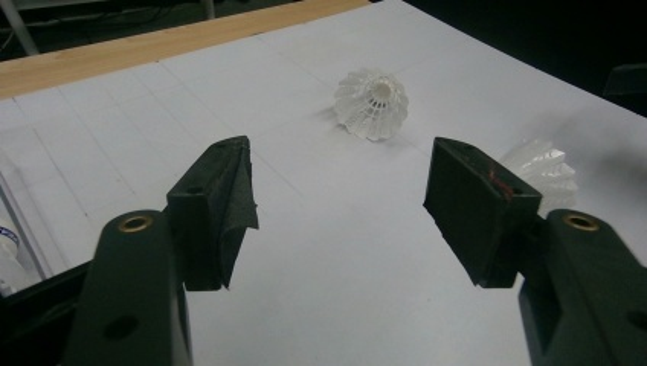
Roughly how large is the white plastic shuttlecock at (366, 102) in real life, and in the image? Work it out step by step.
Physical size ≈ 6.2 cm
Opposite edges: (338, 90), (404, 118)
Size in the image = √((404 − 338)² + (118 − 90)²) = 72 px
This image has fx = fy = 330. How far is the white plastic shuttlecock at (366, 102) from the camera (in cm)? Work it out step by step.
Depth = focal length × physical size / size in the image = 330 × 6.2 / 72 = 28.4 cm
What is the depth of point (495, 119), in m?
0.355
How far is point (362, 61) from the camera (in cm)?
39.9
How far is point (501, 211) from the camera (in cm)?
7.5
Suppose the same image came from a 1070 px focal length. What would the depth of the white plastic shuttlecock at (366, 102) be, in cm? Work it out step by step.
Depth = focal length × physical size / size in the image = 1070 × 6.2 / 72 = 92.1 cm
